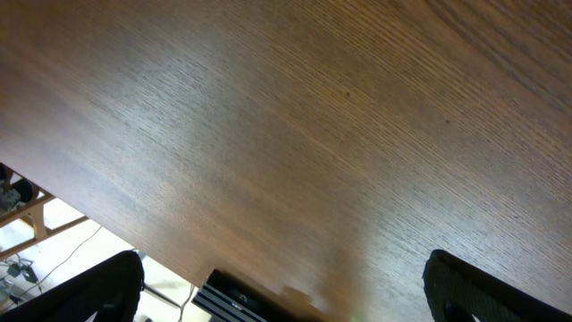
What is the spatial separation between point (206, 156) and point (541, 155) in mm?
245

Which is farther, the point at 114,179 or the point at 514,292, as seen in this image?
the point at 114,179

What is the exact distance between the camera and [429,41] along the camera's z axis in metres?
0.167

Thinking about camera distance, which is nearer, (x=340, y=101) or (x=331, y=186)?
(x=340, y=101)

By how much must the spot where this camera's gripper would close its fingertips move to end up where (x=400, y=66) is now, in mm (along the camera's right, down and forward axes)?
(71, -92, 83)

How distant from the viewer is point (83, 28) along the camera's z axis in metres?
0.231

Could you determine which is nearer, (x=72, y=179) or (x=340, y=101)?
(x=340, y=101)

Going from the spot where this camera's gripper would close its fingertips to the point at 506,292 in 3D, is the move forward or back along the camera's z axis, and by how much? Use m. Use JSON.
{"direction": "back", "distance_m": 0.030}

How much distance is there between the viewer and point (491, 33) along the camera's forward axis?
0.514 ft

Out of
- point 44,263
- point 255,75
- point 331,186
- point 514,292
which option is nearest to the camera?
point 514,292

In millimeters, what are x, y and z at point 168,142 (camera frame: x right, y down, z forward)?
(-109, -18, 265)

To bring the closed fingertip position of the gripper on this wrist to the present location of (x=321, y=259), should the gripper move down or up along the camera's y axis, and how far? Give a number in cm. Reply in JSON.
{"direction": "down", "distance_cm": 6.2}

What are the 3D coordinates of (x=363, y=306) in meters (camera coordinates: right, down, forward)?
(0.079, 0.150, 0.300)

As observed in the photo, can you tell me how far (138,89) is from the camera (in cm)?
24.5

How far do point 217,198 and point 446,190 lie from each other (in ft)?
0.648

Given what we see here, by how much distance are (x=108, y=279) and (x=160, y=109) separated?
0.198 meters

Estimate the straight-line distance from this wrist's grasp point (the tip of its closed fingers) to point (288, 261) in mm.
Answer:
214

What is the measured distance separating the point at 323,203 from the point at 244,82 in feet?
0.385

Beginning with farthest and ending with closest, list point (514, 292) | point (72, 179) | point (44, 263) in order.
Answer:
point (44, 263) → point (72, 179) → point (514, 292)

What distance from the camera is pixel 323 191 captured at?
0.793 ft

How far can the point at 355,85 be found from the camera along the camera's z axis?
19.1 cm

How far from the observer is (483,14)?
15.4 cm

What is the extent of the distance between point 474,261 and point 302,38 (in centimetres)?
21.9

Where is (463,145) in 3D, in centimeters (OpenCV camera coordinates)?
(11.6, -1.1, 19.0)

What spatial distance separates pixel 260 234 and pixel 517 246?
0.699 ft

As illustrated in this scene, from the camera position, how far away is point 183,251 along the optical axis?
0.344m

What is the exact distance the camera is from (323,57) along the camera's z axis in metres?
0.189
